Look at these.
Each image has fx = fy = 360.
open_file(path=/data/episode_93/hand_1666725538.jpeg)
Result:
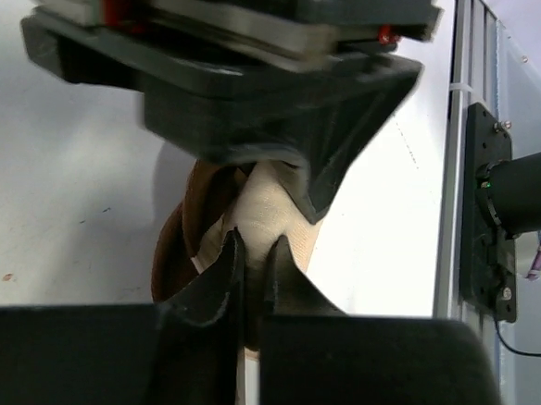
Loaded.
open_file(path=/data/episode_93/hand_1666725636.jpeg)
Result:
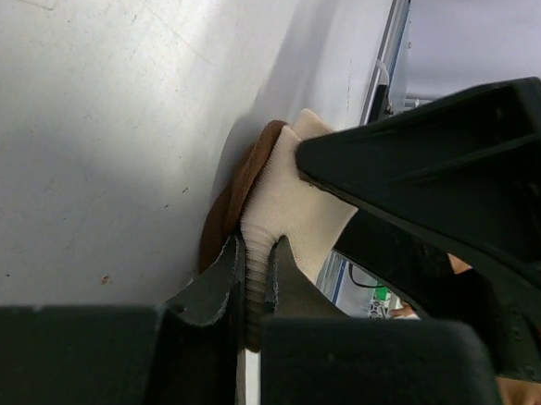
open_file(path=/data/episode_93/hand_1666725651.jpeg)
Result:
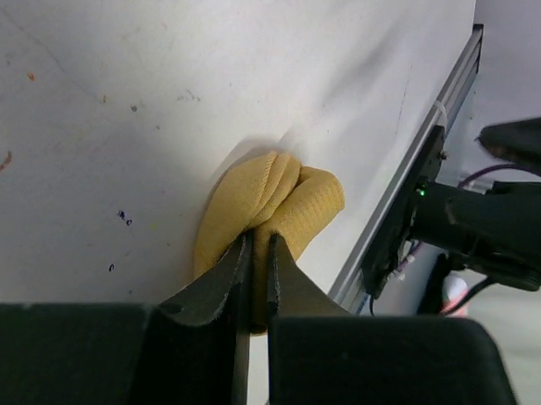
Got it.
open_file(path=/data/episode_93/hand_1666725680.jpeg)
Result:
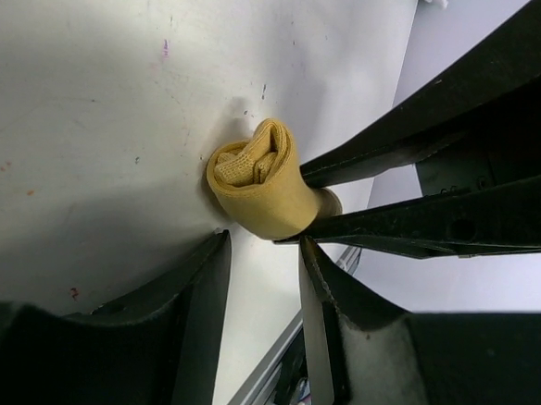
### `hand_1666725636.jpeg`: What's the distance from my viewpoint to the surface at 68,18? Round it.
8 centimetres

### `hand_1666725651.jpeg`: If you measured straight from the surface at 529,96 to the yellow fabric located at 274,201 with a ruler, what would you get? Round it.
55 centimetres

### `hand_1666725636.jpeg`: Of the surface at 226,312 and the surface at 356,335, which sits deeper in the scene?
the surface at 226,312

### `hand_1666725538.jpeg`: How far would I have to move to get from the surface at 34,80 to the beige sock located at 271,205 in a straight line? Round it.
11 centimetres

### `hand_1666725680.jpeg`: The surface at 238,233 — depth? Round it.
17 centimetres

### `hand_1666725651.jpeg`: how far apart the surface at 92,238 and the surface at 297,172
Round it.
9 centimetres

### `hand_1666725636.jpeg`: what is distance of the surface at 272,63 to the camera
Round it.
17 centimetres

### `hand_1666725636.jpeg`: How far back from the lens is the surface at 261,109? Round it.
17 centimetres

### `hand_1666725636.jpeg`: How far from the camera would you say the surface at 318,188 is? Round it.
14 centimetres

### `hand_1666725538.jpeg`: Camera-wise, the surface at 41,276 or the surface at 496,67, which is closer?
the surface at 41,276

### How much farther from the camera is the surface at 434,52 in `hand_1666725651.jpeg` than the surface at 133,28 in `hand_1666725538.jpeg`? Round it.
26 centimetres

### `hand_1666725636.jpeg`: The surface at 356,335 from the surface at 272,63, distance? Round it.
16 centimetres

